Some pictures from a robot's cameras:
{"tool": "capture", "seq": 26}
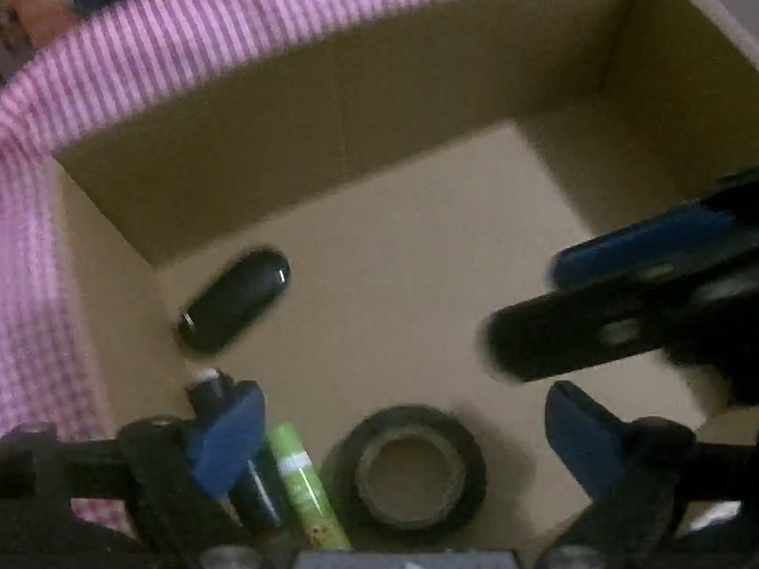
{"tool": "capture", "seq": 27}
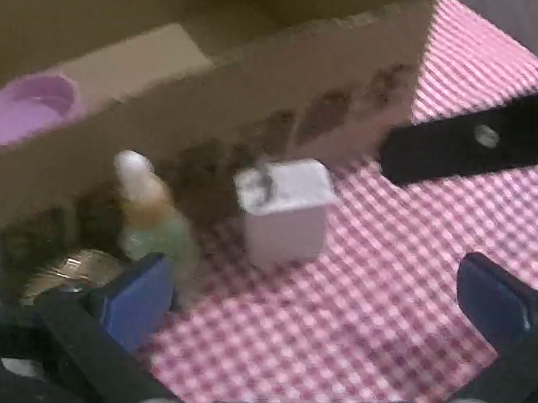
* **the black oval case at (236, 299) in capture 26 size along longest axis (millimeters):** 71
